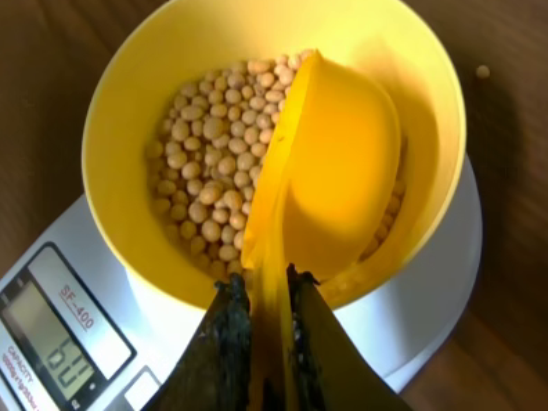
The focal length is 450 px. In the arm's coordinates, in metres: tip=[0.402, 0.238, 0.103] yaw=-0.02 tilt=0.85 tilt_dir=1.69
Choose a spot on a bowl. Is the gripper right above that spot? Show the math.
Bowl: pixel (267, 10)
Where the gripper would land: (252, 324)
Error right in the picture: about 0.000 m
Error up in the picture: about 0.112 m
Picture right, in the arm's axes = (cos(yaw), sin(yaw)) = (cos(-0.02), sin(-0.02)) = (1.000, -0.020)
Picture up, in the arm's axes = (-sin(yaw), cos(yaw)) = (0.020, 1.000)
Move = error right * picture right + error up * picture up = 0.000 * (1.000, -0.020) + 0.112 * (0.020, 1.000) = (0.002, 0.112) m
New position = tip + move = (0.402, 0.238) + (0.002, 0.112) = (0.404, 0.350) m
Length of the move = sqrt(0.002^2 + 0.112^2) = 0.112 m
Lined up (within 0.02 m)? 0.112 >= 0.02, so no
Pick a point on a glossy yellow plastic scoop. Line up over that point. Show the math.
Glossy yellow plastic scoop: pixel (332, 155)
Where the gripper would land: (252, 324)
Error right in the picture: about 0.019 m
Error up in the picture: about 0.041 m
Picture right, in the arm's axes = (cos(yaw), sin(yaw)) = (cos(-0.02), sin(-0.02)) = (1.000, -0.020)
Picture up, in the arm's axes = (-sin(yaw), cos(yaw)) = (0.020, 1.000)
Move = error right * picture right + error up * picture up = 0.019 * (1.000, -0.020) + 0.041 * (0.020, 1.000) = (0.020, 0.041) m
New position = tip + move = (0.402, 0.238) + (0.020, 0.041) = (0.422, 0.279) m
Length of the move = sqrt(0.020^2 + 0.041^2) = 0.046 m
Lined up to begin with (within 0.02 m)? 0.046 >= 0.02, so no
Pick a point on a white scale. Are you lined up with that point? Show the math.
White scale: pixel (78, 341)
Where the gripper would land: (252, 324)
Error right in the picture: about -0.091 m
Error up in the picture: about -0.002 m
Picture right, in the arm's axes = (cos(yaw), sin(yaw)) = (cos(-0.02), sin(-0.02)) = (1.000, -0.020)
Picture up, in the arm's axes = (-sin(yaw), cos(yaw)) = (0.020, 1.000)
Move = error right * picture right + error up * picture up = -0.091 * (1.000, -0.020) + (-0.002) * (0.020, 1.000) = (-0.091, 0.000) m
New position = tip + move = (0.402, 0.238) + (-0.091, 0.000) = (0.311, 0.238) m
Length of the move = sqrt((-0.091)^2 + 0.000^2) = 0.091 m
Lined up (within 0.02 m)? 0.091 >= 0.02, so no
